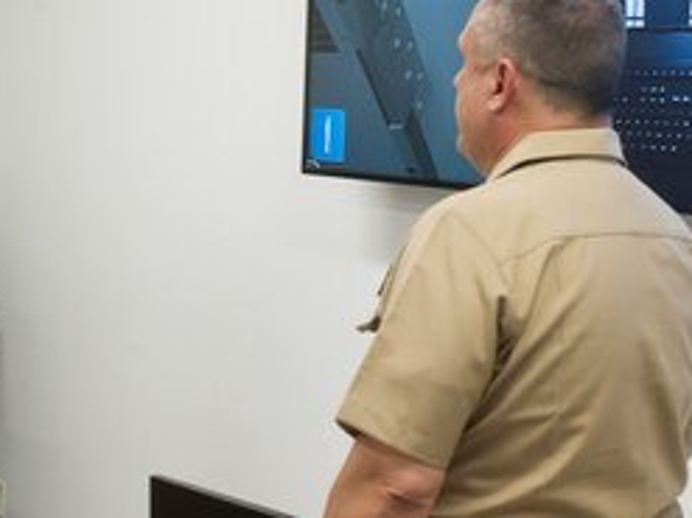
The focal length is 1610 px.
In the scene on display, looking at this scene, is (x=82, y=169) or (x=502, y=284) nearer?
(x=502, y=284)

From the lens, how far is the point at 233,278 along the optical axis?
3891 millimetres

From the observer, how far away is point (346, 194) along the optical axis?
3558mm

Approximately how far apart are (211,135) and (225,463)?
2.64ft

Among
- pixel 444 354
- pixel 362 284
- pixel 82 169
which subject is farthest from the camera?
pixel 82 169

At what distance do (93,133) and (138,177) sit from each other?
0.85 feet

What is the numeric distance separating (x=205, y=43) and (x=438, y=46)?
3.27ft

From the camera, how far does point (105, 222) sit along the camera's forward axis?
4317 mm

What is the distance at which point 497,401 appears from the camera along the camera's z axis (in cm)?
180

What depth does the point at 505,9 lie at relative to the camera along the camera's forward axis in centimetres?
189

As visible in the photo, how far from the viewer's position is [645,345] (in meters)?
1.82

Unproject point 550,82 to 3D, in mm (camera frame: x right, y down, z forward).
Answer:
(237, -206, 1886)

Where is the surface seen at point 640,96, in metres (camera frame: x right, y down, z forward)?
(0.49, -0.27, 2.74)

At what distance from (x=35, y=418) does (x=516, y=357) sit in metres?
3.05

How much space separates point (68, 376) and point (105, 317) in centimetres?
25

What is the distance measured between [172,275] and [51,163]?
669 millimetres

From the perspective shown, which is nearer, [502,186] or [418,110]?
[502,186]

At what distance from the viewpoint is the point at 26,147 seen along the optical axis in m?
4.63

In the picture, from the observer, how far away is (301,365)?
3.70m

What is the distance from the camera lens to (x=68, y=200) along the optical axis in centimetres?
445

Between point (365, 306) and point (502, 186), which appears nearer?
point (502, 186)

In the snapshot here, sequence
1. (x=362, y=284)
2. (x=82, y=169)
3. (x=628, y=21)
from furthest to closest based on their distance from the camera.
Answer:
1. (x=82, y=169)
2. (x=362, y=284)
3. (x=628, y=21)

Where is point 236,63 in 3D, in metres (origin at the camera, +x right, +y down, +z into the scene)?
(-0.26, -0.47, 3.86)
